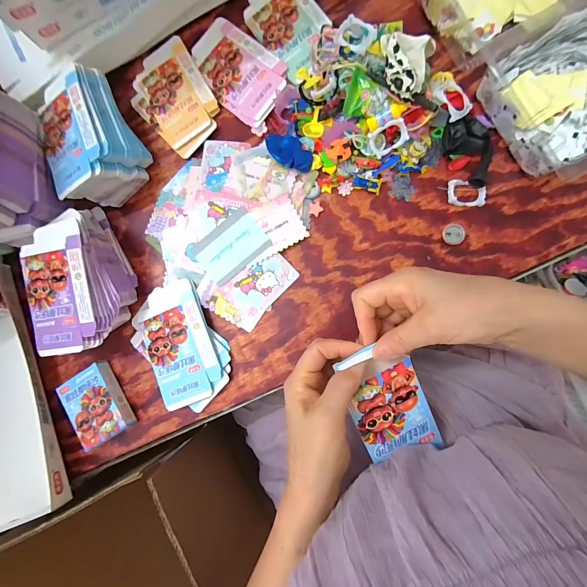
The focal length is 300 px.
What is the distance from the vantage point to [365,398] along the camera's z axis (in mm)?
253

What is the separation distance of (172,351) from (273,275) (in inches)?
6.28

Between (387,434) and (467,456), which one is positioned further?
(387,434)

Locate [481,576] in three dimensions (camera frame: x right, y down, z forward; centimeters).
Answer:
(10.0, 15.1, 15.9)

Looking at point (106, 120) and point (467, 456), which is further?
point (106, 120)

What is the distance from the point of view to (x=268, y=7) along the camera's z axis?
39.8 centimetres

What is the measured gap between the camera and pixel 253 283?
1.223 feet

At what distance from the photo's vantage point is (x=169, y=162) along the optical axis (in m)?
0.41

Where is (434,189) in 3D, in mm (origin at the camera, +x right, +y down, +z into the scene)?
(170, -125, 356)

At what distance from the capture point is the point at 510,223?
1.123 ft

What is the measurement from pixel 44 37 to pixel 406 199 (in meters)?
0.50

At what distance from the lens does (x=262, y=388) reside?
1.211 ft

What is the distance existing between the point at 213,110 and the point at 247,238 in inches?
7.22

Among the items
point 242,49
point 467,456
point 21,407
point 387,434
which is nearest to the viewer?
point 467,456

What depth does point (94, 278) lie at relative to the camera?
34.6 cm

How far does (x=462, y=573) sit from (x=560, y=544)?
52 millimetres

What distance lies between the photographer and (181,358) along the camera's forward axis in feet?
1.22

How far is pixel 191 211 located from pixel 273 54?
0.767 feet

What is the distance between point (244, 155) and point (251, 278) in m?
0.16

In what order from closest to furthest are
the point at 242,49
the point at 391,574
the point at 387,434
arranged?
the point at 391,574 < the point at 387,434 < the point at 242,49

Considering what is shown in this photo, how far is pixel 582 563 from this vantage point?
0.14 meters

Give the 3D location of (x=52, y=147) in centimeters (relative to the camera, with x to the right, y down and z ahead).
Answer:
(-30.1, -18.2, 37.0)

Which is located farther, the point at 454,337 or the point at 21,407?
the point at 21,407
